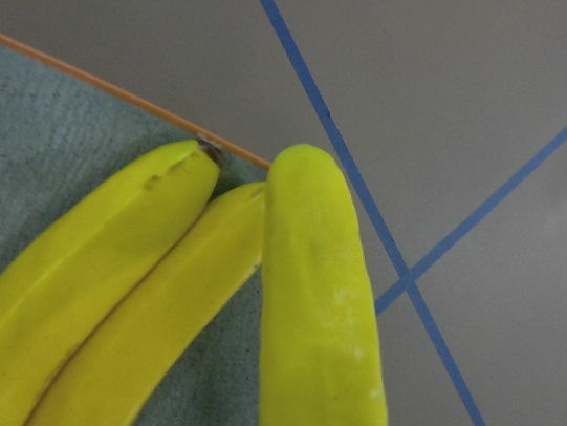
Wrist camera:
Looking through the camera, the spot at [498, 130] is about 416 mm away.
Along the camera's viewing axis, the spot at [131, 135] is 221 mm out.
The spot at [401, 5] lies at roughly 368 mm from the camera.
